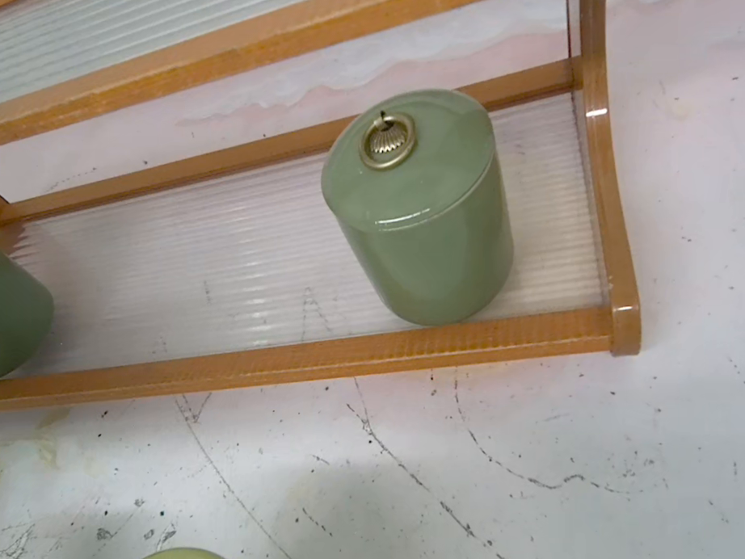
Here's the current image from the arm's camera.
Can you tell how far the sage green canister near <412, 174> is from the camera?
208 mm
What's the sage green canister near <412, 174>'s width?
69 mm
